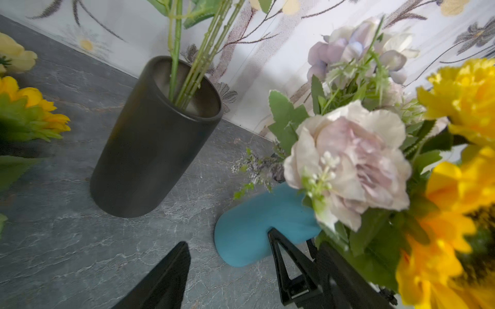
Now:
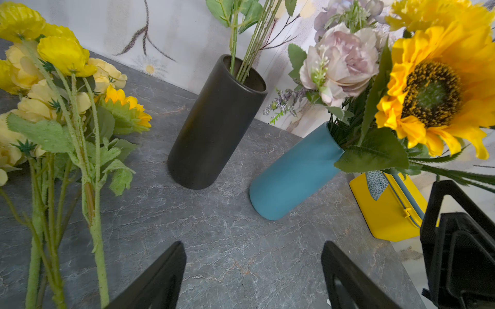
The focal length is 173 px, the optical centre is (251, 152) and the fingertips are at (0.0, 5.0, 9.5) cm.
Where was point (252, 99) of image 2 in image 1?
[195, 127]
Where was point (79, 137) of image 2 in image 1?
out of view
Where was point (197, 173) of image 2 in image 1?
[131, 199]
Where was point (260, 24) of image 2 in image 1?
[216, 20]
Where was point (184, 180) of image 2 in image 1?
[112, 208]
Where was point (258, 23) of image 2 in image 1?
[215, 17]
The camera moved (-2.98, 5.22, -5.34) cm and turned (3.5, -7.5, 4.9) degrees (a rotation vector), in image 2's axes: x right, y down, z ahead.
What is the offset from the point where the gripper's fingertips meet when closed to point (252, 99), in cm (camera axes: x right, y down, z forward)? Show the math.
Match in image 1: (195, 127)
Lens distortion: small
Without the rotation = (195, 127) rotated by (-3.5, 7.5, -4.9) degrees = (218, 142)
Disparity in y = 142 - 99 = 43 px
Pixels from centre = 142 - 152 = -10 px
Depth = (focal length * move down - pixels from centre * move ahead) / disparity = (173 * 5.22 - (-10) * (-5.34)) / 43 = (903.06 - 53.4) / 43 = 849.66 / 43 = 19.8 cm
Right of the camera ≈ 0.1 cm
Down from the camera ≈ -5.7 cm
From the fingertips = (right, down, depth) - fingertips = (0.1, -5.7, 19.8) - (0.0, 5.0, 9.5) = (0.1, -10.7, 10.3) cm
Between the fingers? no
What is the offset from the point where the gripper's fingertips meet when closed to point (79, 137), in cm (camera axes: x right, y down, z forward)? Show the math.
Match in image 1: out of view, so can't triangulate
Estimated depth ≈ 20.2 cm
Right of the camera ≈ -20.2 cm
Down from the camera ≈ -1.6 cm
From the fingertips = (right, down, depth) - fingertips = (-20.2, -1.6, 20.2) - (0.0, 5.0, 9.5) = (-20.2, -6.6, 10.7) cm
Between the fingers? no
